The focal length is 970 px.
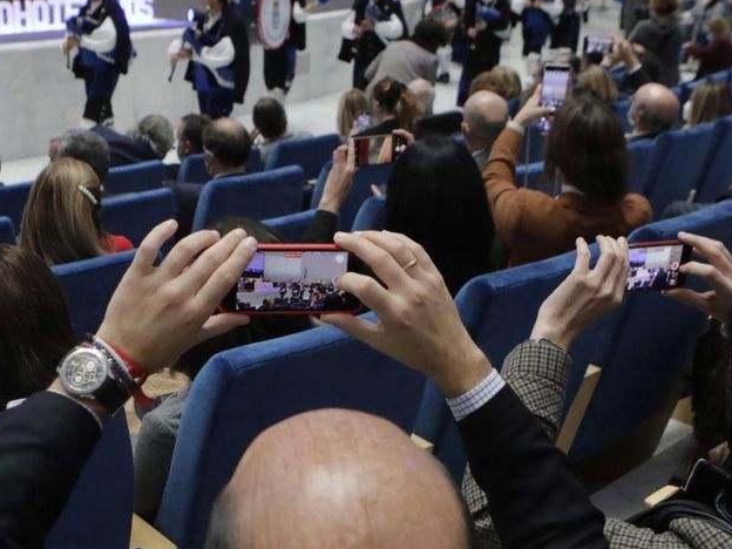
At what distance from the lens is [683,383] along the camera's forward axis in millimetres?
2738

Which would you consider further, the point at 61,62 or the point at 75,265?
the point at 61,62

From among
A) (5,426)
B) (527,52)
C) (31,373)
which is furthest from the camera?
(527,52)

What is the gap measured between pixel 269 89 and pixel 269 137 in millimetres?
3503

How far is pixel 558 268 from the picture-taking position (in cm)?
203

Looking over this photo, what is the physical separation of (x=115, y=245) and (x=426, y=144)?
1.00 metres

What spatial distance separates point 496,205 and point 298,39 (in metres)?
5.91

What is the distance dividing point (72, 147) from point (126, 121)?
165 inches

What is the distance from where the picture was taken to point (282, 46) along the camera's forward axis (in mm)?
8022

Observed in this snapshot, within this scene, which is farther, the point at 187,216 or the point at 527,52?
the point at 527,52

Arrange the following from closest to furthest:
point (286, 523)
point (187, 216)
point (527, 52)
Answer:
1. point (286, 523)
2. point (187, 216)
3. point (527, 52)

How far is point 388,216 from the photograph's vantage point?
2.40 metres

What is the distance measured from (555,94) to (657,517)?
2.91 metres

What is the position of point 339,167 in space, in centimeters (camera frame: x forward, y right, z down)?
(257, -7, -28)

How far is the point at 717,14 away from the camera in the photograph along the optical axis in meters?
13.2

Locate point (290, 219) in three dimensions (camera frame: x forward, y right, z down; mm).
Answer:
(2760, -217, -156)

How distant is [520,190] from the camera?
2.76 metres

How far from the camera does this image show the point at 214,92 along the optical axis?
7.31m

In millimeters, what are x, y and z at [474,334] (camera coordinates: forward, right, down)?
(1910, 211, 118)

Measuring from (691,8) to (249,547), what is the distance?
1544cm

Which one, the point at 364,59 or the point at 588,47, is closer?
the point at 588,47

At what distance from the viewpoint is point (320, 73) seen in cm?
968

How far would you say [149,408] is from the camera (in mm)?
2091
